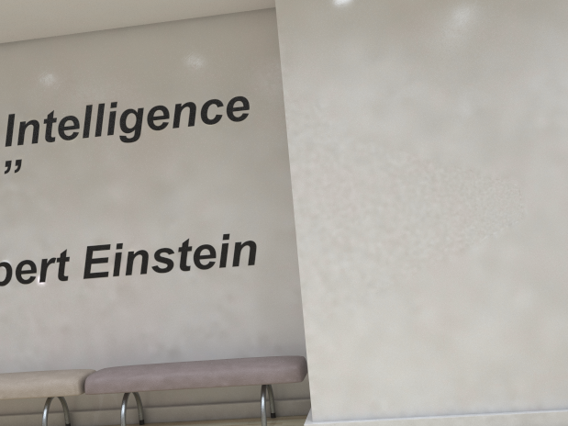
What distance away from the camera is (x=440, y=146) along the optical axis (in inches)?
238

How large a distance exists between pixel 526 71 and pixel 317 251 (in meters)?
2.00

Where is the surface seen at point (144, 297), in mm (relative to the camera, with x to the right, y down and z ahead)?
(-1242, 756, 7203)

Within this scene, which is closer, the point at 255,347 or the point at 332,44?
the point at 332,44

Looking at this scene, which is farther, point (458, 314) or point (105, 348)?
point (105, 348)

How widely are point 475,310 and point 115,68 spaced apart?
3750 millimetres

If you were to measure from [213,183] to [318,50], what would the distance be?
162 centimetres

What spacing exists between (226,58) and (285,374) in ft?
9.06

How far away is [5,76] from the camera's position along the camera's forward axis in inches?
290

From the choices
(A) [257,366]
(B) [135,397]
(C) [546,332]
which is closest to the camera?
(C) [546,332]

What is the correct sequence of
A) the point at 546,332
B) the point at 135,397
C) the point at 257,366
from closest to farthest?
1. the point at 546,332
2. the point at 257,366
3. the point at 135,397

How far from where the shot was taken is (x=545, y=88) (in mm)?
5952

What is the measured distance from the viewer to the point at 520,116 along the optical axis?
597 cm

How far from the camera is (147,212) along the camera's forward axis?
7203mm

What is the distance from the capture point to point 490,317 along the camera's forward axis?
236 inches

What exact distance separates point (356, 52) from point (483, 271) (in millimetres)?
1870

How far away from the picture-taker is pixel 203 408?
707cm

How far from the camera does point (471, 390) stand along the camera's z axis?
237 inches

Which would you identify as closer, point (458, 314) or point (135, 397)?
point (458, 314)

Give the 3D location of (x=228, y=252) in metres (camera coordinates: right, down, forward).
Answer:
(-0.49, 0.35, 7.11)

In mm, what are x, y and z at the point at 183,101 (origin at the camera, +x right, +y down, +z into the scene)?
(-883, -982, 7160)

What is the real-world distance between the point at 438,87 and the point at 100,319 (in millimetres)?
3565

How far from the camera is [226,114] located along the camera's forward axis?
23.3ft
